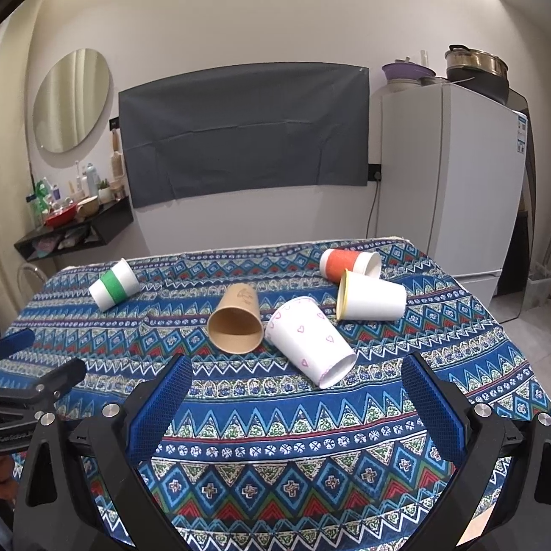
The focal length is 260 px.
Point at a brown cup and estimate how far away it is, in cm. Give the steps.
Position in the image: (234, 326)
Opposite edges: (228, 287), (239, 353)
Size in pixels = √((239 − 228)² + (353 − 287)²) = 67 px
True size ≈ 9.0 cm
Distance from the camera = focal length × true size / size in pixels = 260 × 9.0 / 67 = 34.9 cm
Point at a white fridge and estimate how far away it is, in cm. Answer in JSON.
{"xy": [453, 146], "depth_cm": 62.9}
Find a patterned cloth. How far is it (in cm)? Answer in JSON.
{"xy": [264, 460], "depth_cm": 20.3}
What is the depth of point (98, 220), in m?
0.827
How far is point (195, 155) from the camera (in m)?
1.012
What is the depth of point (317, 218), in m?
1.252
